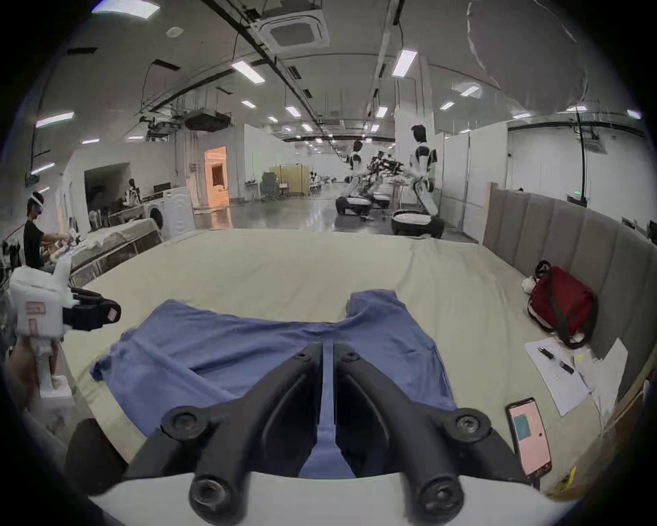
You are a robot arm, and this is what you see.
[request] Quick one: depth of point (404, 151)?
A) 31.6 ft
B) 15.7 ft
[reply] B) 15.7 ft
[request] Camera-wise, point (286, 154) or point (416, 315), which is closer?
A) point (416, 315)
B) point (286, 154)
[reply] A) point (416, 315)
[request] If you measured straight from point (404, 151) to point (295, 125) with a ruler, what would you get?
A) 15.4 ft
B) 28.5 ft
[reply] A) 15.4 ft
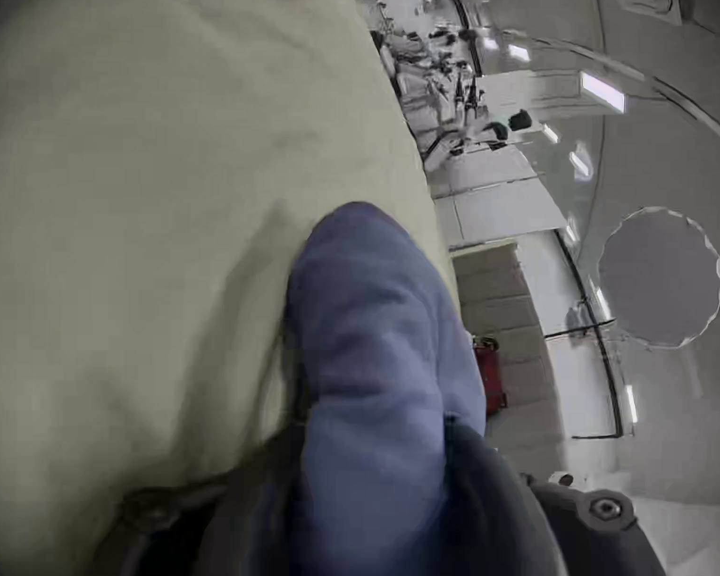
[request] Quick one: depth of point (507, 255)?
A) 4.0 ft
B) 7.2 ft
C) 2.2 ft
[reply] A) 4.0 ft
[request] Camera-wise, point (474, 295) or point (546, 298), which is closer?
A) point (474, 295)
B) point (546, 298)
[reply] A) point (474, 295)
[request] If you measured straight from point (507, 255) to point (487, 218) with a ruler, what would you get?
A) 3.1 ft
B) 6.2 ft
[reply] B) 6.2 ft
